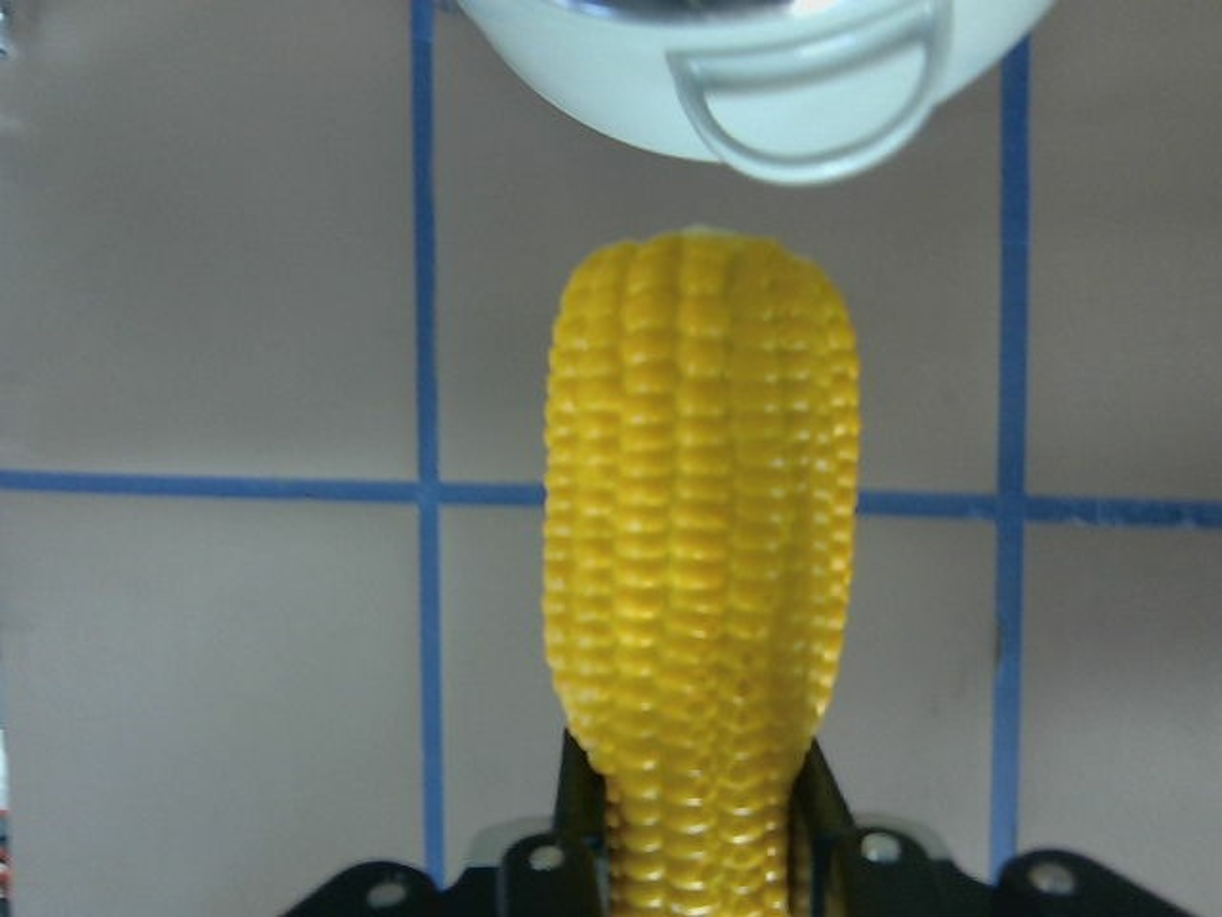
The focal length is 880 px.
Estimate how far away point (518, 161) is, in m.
0.356
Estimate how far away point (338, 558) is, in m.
0.381
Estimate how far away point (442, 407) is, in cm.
36.8
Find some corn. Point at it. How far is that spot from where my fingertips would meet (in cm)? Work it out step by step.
Where the fingertips would meet: pixel (684, 778), depth ≈ 16.0 cm
Corn: pixel (701, 386), depth ≈ 12.2 cm
Forward = object depth - fingertip depth = 12.2 - 16.0 = -3.8 cm
Right of the fingertips ≈ 0.0 cm
Down from the fingertips ≈ -6.8 cm
Distance = sqrt(forward^2 + right^2 + down^2) = sqrt((-3.8)^2 + 0.0^2 + (-6.8)^2) = 7.8 cm
